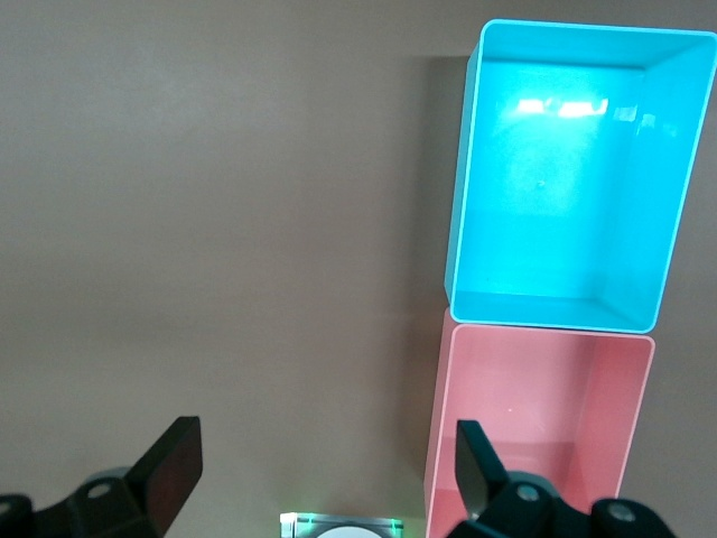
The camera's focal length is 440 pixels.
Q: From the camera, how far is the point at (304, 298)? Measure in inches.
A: About 24 in.
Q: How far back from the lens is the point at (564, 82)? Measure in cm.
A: About 54 cm.
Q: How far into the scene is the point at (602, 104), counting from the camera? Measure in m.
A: About 0.54 m.
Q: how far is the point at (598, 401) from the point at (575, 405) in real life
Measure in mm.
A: About 40 mm.
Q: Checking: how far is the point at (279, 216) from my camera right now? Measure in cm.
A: About 58 cm.
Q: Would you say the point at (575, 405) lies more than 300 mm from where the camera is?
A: Yes.
